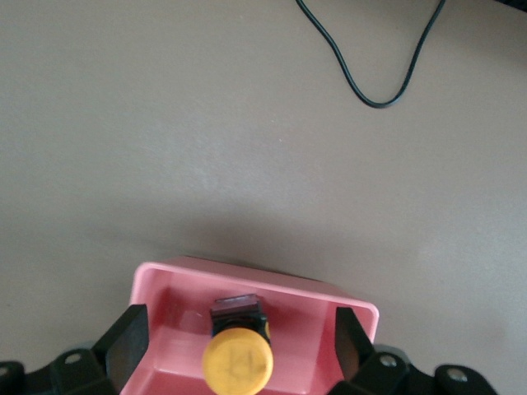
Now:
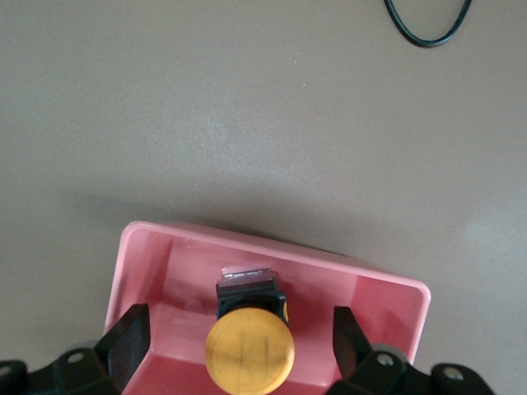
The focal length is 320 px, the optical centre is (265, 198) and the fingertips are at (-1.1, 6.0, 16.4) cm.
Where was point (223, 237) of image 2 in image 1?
[217, 272]
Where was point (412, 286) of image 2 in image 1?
[365, 307]
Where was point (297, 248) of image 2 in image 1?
[278, 278]
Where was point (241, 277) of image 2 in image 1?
[231, 302]
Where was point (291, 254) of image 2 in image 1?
[273, 285]
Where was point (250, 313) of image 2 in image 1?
[237, 332]
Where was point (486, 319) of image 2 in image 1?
[438, 332]
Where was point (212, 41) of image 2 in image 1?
[204, 106]
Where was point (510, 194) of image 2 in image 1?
[453, 225]
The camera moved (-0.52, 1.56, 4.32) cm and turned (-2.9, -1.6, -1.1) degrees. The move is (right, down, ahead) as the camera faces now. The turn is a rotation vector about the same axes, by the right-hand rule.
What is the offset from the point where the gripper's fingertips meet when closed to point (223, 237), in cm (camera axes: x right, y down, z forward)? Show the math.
Match in image 1: (217, 272)
Lens distortion: small
With the camera's turn undone = (217, 272) rotated by (2.9, 1.6, 1.1) degrees = (225, 254)
Parallax in y = 254 − 237 = 17 px
Pixels from centre = 254 − 198 = 56 px
Depth = (focal length × move down − pixels from centre × move ahead) / parallax = (320 × 1.56 − 56 × 4.32) / 17 = (499.2 − 241.92) / 17 = 257.28 / 17 = 15.1 cm
Right of the camera = (x − centre x) × depth / focal length = (223 − 265) × 15.1 / 320 = -2.0 cm
Down from the camera = (y − centre y) × depth / focal length = (237 − 198) × 15.1 / 320 = 1.8 cm
Offset = (right, down, depth) − fingertips = (-2.0, 1.8, 15.1) − (-1.1, 6.0, 16.4) = (-0.9, -4.2, -1.3) cm
Would closing now pinch that exact spot? no
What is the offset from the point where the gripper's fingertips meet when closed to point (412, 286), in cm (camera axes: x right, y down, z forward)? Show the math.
Match in image 1: (365, 307)
Lens distortion: small
With the camera's turn undone = (365, 307) rotated by (2.9, 1.6, 1.1) degrees = (371, 292)
Parallax in x = 371 − 412 = -41 px
Pixels from centre = 371 − 265 = 106 px
Depth = (focal length × move right − pixels from centre × move ahead) / parallax = (320 × (-0.52) − 106 × 4.32) / (-41) = (-166.4 − 457.92) / (-41) = -624.32 / (-41) = 15.2 cm
Right of the camera = (x − centre x) × depth / focal length = (412 − 265) × 15.2 / 320 = 7.0 cm
Down from the camera = (y − centre y) × depth / focal length = (286 − 198) × 15.2 / 320 = 4.2 cm
Offset = (right, down, depth) − fingertips = (7.0, 4.2, 15.2) − (-1.1, 6.0, 16.4) = (8.1, -1.8, -1.2) cm
Would closing now pinch that exact spot? no
